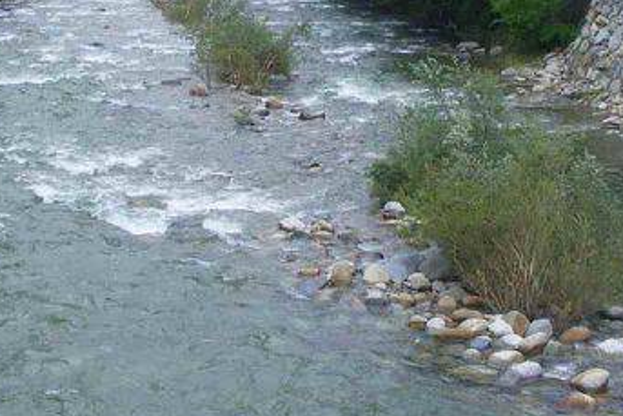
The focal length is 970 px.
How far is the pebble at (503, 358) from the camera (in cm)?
882.8
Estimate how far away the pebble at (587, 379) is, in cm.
827.3
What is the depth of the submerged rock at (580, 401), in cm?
800.8
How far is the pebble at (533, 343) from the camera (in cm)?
898.4
